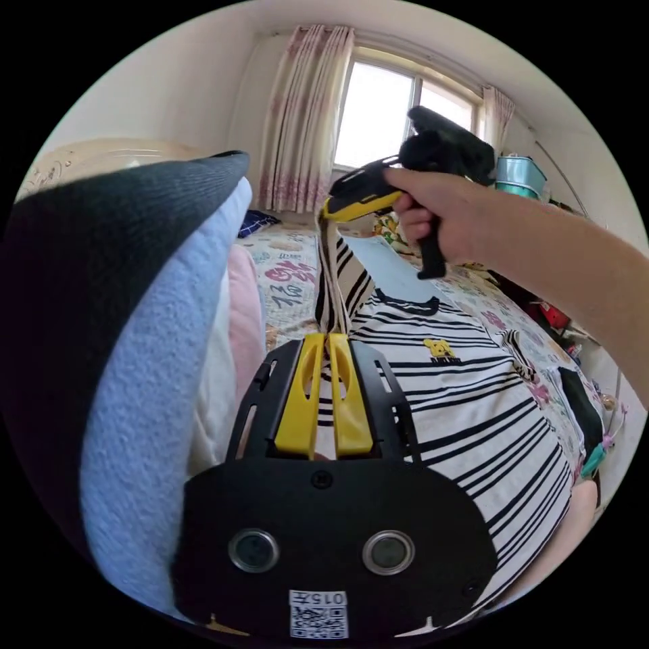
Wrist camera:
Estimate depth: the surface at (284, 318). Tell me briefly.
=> Close to 481mm.
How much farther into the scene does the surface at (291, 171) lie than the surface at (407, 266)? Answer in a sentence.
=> My estimate is 407mm.
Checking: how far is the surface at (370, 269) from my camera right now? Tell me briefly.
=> Close to 813mm.
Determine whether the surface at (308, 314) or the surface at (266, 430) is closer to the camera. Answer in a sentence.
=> The closer one is the surface at (266, 430).
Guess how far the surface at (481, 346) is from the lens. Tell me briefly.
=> Estimated at 465mm.
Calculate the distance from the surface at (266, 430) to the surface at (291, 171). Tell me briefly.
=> Looks like 2041mm.
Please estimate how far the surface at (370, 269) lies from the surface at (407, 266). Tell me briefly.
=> Around 315mm.
